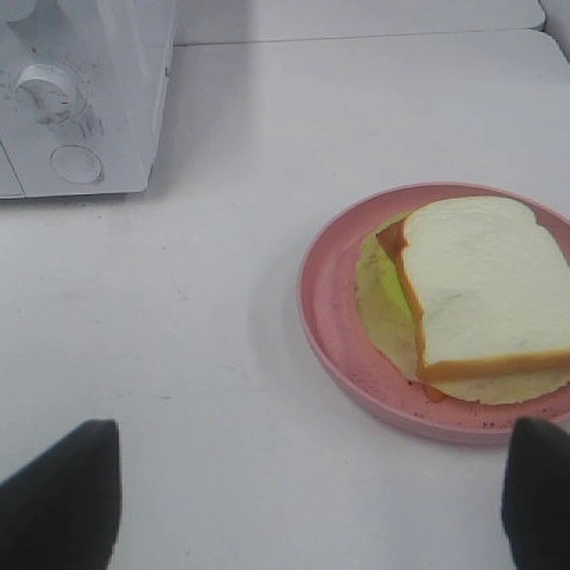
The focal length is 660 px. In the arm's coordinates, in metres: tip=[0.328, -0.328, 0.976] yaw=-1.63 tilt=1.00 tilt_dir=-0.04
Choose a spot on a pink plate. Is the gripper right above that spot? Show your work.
Pink plate: at (336, 333)
Going straight down, the gripper lands: below the picture
Offset right in the picture ≈ 0.013 m
Offset up in the picture ≈ 0.195 m
Picture right, in the arm's axes = (cos(yaw), sin(yaw)) = (cos(-1.63), sin(-1.63)) = (-0.059, -0.998)
Picture up, in the arm's axes = (-sin(yaw), cos(yaw)) = (0.998, -0.059)
Move = offset right * picture right + offset up * picture up = 0.013 * (-0.059, -0.998) + 0.195 * (0.998, -0.059) = (0.194, -0.024) m
New position = tip + move = (0.328, -0.328) + (0.194, -0.024) = (0.522, -0.352) m
Length of the move = sqrt(0.194^2 + (-0.024)^2) = 0.195 m
Lined up (within 0.02 m)? 0.195 >= 0.02, so no
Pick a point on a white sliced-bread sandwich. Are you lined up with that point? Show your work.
White sliced-bread sandwich: at (498, 306)
Going straight down, the gripper lands: below the picture
Offset right in the picture ≈ 0.109 m
Offset up in the picture ≈ 0.185 m
Picture right, in the arm's axes = (cos(yaw), sin(yaw)) = (cos(-1.63), sin(-1.63)) = (-0.059, -0.998)
Picture up, in the arm's axes = (-sin(yaw), cos(yaw)) = (0.998, -0.059)
Move = offset right * picture right + offset up * picture up = 0.109 * (-0.059, -0.998) + 0.185 * (0.998, -0.059) = (0.178, -0.120) m
New position = tip + move = (0.328, -0.328) + (0.178, -0.120) = (0.506, -0.448) m
Length of the move = sqrt(0.178^2 + (-0.120)^2) = 0.215 m
Lined up (within 0.02 m)? 0.215 >= 0.02, so no
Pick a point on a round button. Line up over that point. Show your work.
Round button: at (76, 163)
Going straight down, the gripper lands: below the picture
Offset right in the picture ≈ -0.175 m
Offset up in the picture ≈ 0.325 m
Picture right, in the arm's axes = (cos(yaw), sin(yaw)) = (cos(-1.63), sin(-1.63)) = (-0.059, -0.998)
Picture up, in the arm's axes = (-sin(yaw), cos(yaw)) = (0.998, -0.059)
Move = offset right * picture right + offset up * picture up = -0.175 * (-0.059, -0.998) + 0.325 * (0.998, -0.059) = (0.335, 0.155) m
New position = tip + move = (0.328, -0.328) + (0.335, 0.155) = (0.663, -0.173) m
Length of the move = sqrt(0.335^2 + 0.155^2) = 0.369 m
Lined up before the move (within 0.02 m)? 0.369 >= 0.02, so no
